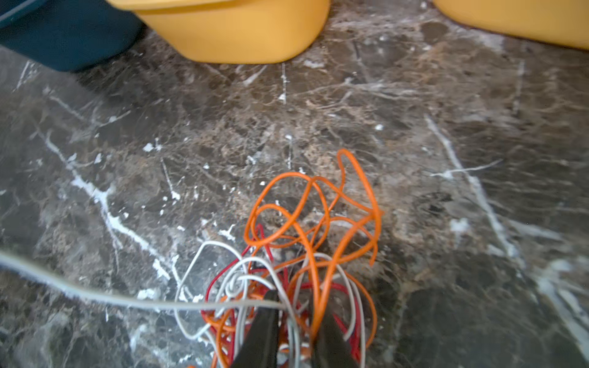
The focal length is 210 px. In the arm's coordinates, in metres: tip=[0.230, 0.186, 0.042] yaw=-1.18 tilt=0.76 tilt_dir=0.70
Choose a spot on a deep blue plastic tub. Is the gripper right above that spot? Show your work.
Deep blue plastic tub: at (68, 33)
Spot straight below the gripper: (292, 299)
Gap right in the image ~ -0.207 m
Gap up in the image ~ 0.196 m
Image right, in the arm's axes = (cos(yaw), sin(yaw)) = (cos(-1.18), sin(-1.18)) = (0.381, -0.925)
Image up, in the arm's axes = (-sin(yaw), cos(yaw)) = (0.925, 0.381)
Move = gap right * image right + gap up * image up = -0.207 * (0.381, -0.925) + 0.196 * (0.925, 0.381) = (0.102, 0.266) m
New position = tip + move = (0.230, 0.186) + (0.102, 0.266) = (0.332, 0.452) m
Distance to move = sqrt(0.102**2 + 0.266**2) = 0.285 m
Lined up (within 0.02 m)? 0.285 >= 0.02, so no
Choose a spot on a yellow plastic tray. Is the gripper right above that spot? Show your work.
Yellow plastic tray: at (495, 18)
Spot straight below the gripper: (292, 299)
Gap right in the image ~ 0.113 m
Gap up in the image ~ 0.134 m
Image right, in the arm's axes = (cos(yaw), sin(yaw)) = (cos(-1.18), sin(-1.18)) = (0.381, -0.925)
Image up, in the arm's axes = (-sin(yaw), cos(yaw)) = (0.925, 0.381)
Move = gap right * image right + gap up * image up = 0.113 * (0.381, -0.925) + 0.134 * (0.925, 0.381) = (0.167, -0.053) m
New position = tip + move = (0.230, 0.186) + (0.167, -0.053) = (0.397, 0.133) m
Distance to move = sqrt(0.167**2 + (-0.053)**2) = 0.175 m
Lined up (within 0.02 m)? 0.175 >= 0.02, so no
